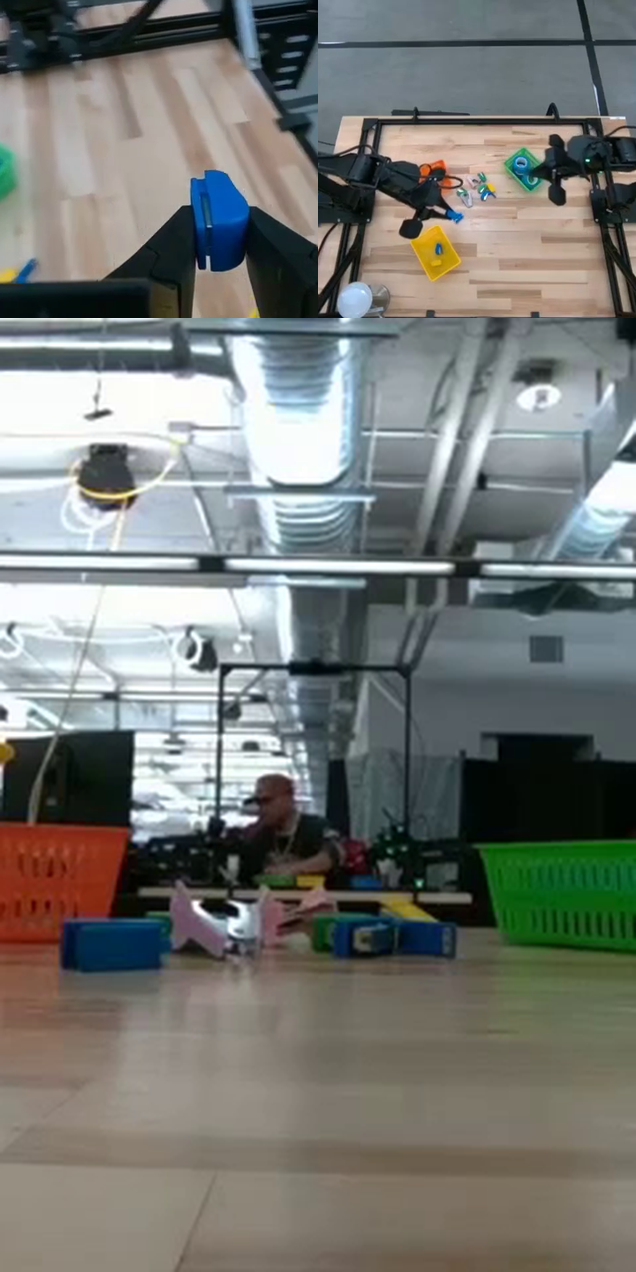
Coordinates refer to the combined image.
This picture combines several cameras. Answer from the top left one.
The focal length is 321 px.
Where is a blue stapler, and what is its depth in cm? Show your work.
Pixel: (216, 220)
Edges: (195, 220), (248, 220)
Size in pixels = 248 - 195 = 53 px
True size ≈ 1.5 cm
Depth = focal length · true size / size in pixels = 321 · 1.5 / 53 = 9.1 cm
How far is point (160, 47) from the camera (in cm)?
63.9
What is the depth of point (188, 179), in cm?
46.1
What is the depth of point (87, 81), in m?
0.571
